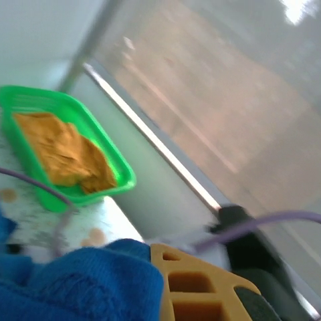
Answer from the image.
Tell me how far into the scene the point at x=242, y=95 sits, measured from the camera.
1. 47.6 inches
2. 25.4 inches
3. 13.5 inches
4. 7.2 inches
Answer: 2
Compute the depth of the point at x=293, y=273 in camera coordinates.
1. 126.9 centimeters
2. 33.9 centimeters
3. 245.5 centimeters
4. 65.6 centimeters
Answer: 4
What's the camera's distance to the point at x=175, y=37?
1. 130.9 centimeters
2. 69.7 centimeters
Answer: 2
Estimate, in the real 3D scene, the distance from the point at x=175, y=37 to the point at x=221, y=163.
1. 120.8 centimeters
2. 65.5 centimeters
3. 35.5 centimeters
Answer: 3
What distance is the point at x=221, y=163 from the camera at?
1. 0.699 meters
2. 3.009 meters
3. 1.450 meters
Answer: 1
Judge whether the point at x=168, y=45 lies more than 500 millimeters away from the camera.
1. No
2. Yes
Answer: 2
